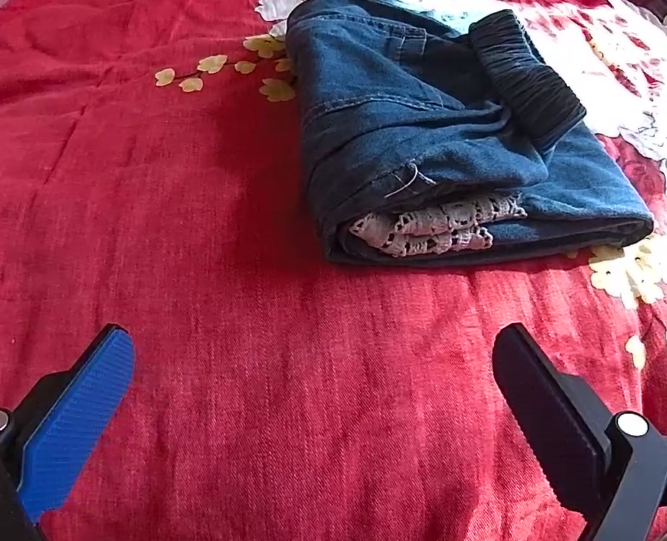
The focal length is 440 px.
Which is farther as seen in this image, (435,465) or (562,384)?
(435,465)

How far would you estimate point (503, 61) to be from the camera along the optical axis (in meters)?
0.21

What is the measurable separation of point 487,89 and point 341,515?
0.21m

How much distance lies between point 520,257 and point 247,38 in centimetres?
23.5

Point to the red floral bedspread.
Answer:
(182, 197)

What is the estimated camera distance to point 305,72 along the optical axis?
8.26 inches

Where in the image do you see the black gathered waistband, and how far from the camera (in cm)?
(528, 75), 19.0 cm

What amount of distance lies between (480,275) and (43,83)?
31.1cm

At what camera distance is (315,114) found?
0.19 meters

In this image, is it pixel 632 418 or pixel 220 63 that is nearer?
pixel 632 418

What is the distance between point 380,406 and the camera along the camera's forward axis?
160 mm

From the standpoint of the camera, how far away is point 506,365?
0.353ft

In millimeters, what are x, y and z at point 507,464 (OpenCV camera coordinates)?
(68, 78, 154)

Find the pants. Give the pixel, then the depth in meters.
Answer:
(456, 132), 0.171 meters

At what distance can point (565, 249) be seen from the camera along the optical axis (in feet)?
0.66

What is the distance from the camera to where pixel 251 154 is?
0.721 ft

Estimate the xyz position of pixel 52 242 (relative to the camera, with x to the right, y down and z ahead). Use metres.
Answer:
(-0.128, -0.009, 0.174)

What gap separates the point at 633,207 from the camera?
7.61 inches

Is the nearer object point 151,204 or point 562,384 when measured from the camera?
point 562,384

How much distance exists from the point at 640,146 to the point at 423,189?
0.22 m
